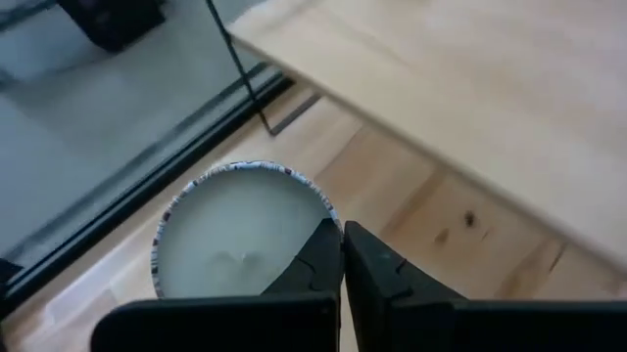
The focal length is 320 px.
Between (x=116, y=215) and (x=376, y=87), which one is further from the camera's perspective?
(x=116, y=215)

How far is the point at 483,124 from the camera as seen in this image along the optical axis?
0.175 meters

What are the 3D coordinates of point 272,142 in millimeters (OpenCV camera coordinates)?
(-54, -45, 395)

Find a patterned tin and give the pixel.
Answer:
(235, 235)

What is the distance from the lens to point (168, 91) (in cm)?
190.0

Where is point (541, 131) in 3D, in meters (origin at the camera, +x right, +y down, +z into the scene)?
(0.119, -0.025, 0.166)

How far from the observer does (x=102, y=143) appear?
1794 mm

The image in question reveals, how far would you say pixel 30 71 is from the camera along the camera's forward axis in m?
2.375

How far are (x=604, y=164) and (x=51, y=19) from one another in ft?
11.801

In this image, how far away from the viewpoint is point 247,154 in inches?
15.44

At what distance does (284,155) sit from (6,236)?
77.65 inches

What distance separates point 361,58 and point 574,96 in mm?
129

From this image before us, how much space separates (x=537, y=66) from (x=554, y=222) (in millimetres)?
102

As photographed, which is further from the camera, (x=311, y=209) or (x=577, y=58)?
(x=577, y=58)

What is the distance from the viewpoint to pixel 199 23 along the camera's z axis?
221.7 centimetres

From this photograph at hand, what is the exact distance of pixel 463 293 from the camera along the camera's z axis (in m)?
0.262

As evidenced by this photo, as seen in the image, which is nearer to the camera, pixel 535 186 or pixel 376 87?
pixel 535 186

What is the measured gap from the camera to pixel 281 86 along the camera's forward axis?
0.428 meters
